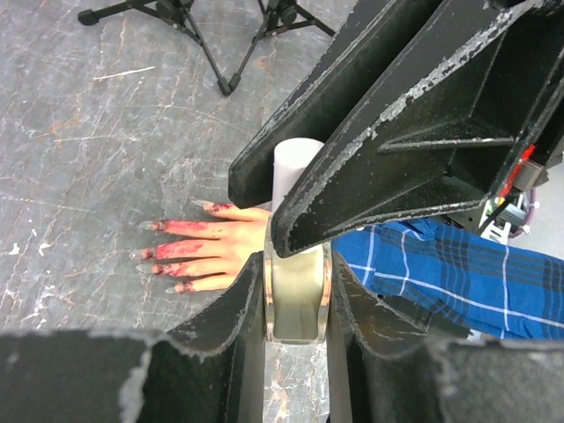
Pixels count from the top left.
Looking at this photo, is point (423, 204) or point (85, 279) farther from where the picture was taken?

point (85, 279)

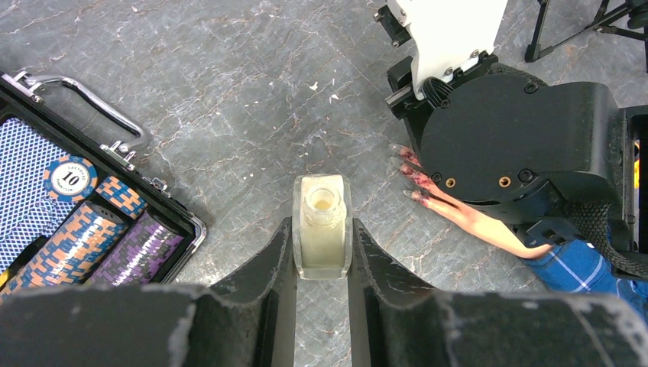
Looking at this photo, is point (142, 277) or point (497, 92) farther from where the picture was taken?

point (142, 277)

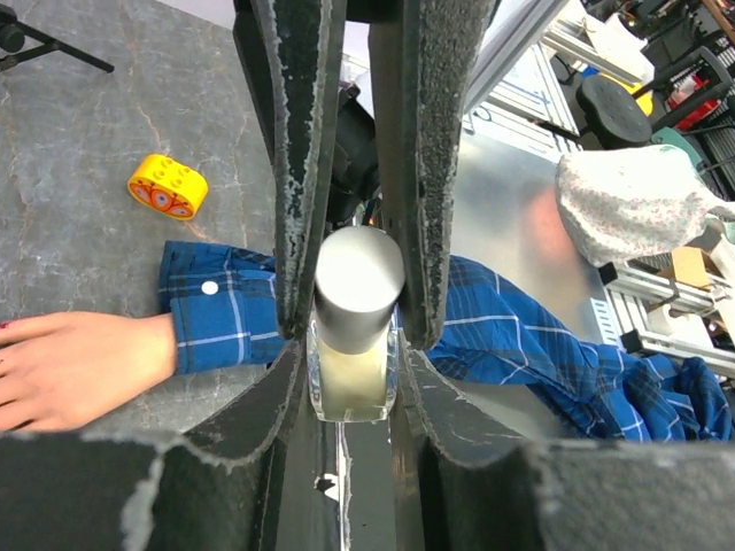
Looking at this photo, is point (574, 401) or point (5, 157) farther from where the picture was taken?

point (574, 401)

